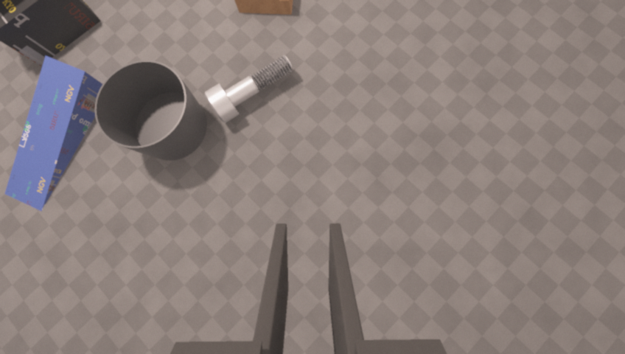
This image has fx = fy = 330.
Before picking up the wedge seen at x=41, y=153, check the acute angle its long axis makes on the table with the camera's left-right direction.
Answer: 67 deg
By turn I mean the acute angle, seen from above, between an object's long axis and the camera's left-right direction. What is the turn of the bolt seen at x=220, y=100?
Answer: 33 deg
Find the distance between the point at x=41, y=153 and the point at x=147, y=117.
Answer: 12 cm
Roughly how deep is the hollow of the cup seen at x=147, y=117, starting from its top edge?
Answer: 6 cm
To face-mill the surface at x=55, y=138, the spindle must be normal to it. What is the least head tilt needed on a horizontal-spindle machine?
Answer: 75 deg
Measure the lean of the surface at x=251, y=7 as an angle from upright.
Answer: 0 deg
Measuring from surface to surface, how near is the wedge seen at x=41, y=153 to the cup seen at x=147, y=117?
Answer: 5 cm
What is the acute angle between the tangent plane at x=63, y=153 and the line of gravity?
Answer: 1 deg
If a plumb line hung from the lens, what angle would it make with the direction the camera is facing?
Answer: 12 deg
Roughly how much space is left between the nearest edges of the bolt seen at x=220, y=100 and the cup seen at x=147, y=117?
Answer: 1 cm
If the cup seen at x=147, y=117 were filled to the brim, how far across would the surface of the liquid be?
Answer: 8 cm
